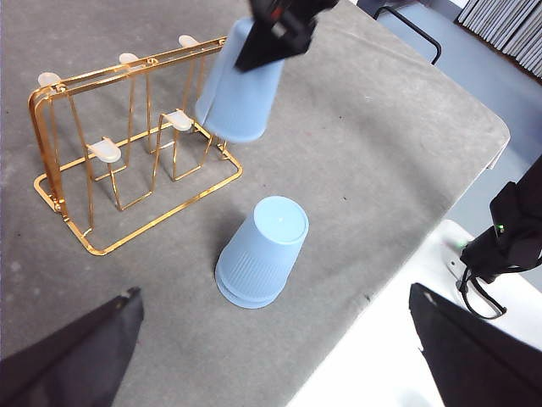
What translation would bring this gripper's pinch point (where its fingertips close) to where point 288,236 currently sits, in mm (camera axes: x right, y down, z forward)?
(9, 0, 236)

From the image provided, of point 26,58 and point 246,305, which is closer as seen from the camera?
point 246,305

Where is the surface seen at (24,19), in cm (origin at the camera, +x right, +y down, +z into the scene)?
(-40.3, -29.6, 61.3)

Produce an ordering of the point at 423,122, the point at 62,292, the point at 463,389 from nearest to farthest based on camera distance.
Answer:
the point at 463,389, the point at 62,292, the point at 423,122

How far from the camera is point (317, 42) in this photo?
2.751ft

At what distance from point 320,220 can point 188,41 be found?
290mm

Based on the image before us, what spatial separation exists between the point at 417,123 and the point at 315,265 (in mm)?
430

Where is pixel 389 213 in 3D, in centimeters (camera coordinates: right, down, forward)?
(17.6, 1.5, 60.7)

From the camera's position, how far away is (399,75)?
86.3cm

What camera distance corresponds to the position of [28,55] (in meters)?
0.570

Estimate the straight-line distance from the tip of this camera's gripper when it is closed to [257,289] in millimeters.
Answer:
299

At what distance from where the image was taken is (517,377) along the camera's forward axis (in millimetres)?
74

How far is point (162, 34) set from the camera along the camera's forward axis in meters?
0.697

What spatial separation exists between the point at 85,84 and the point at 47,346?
1.066 feet

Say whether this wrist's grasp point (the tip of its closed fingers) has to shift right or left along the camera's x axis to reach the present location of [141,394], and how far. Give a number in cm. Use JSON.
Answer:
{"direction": "left", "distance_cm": 13.0}

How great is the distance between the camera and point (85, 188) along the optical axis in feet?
1.557

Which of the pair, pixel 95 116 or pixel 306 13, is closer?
pixel 306 13

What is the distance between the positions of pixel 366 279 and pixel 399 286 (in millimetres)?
49

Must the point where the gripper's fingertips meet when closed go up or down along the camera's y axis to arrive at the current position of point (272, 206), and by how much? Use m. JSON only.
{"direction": "up", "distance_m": 0.027}

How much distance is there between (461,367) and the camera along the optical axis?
92 millimetres

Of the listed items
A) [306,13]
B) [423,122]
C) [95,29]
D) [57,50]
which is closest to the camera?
[306,13]

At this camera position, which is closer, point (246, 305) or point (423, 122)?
point (246, 305)

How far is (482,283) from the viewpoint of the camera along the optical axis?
57.0cm

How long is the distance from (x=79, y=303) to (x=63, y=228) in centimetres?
9.2

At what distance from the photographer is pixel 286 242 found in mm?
356

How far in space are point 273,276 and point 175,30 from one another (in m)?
0.538

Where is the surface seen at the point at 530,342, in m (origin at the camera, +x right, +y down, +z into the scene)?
(0.351, 0.193, 0.534)
